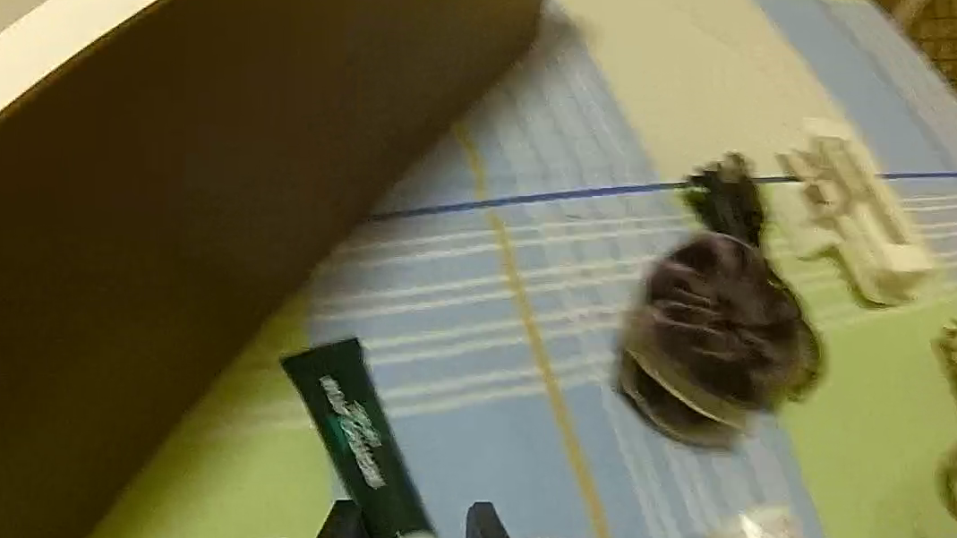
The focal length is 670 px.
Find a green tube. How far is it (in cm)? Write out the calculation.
Location: (333, 380)
Edges: (345, 485), (402, 456)
Size in pixels = sqrt((402 - 345)^2 + (485 - 456)^2) = 64 px
Physical size ≈ 1.8 cm
Depth = focal length * physical size / size in pixels = 670 * 1.8 / 64 = 18.8 cm
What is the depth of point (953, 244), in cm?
25.4
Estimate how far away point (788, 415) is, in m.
0.199
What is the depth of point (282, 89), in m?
0.141
